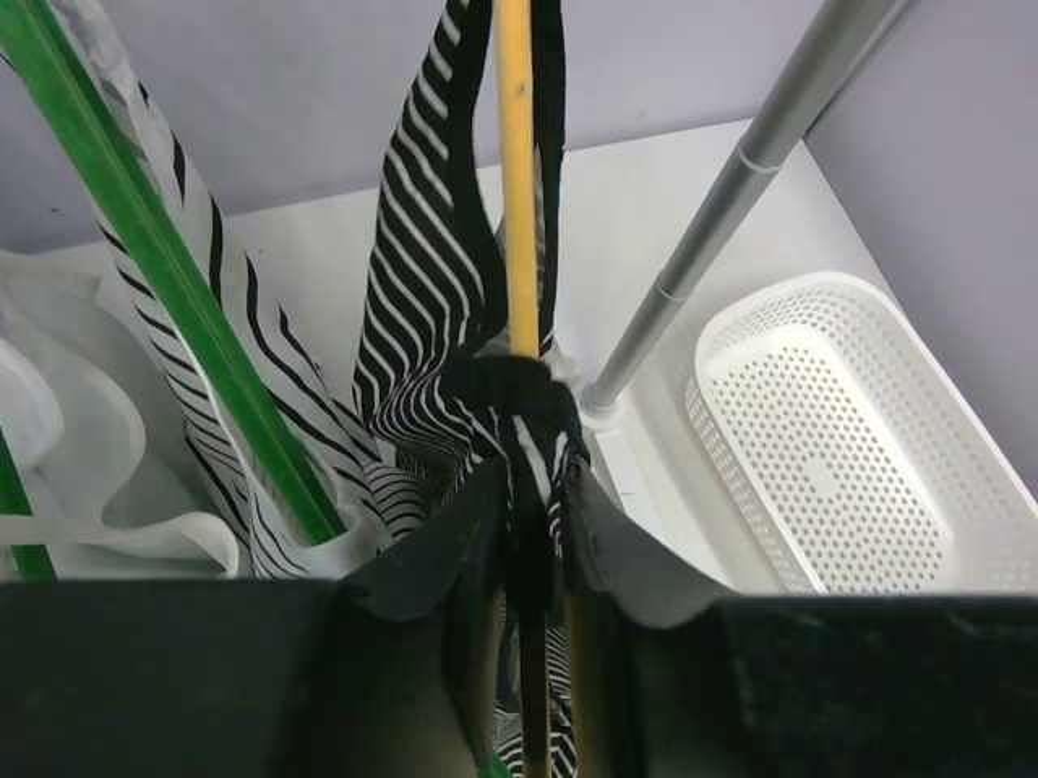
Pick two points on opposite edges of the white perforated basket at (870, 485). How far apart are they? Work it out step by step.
True size ≈ 24.0 cm
Opposite edges: (750, 529), (962, 399)
Size in pixels = √((962 − 750)² + (529 − 399)²) = 249 px
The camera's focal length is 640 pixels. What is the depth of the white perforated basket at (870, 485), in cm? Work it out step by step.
Depth = focal length × true size / size in pixels = 640 × 24.0 / 249 = 61.7 cm
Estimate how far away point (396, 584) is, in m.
0.076
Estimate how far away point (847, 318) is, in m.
0.656
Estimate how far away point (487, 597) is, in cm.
9.8
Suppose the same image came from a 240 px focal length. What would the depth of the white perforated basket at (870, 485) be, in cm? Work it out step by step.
Depth = focal length × true size / size in pixels = 240 × 24.0 / 249 = 23.1 cm
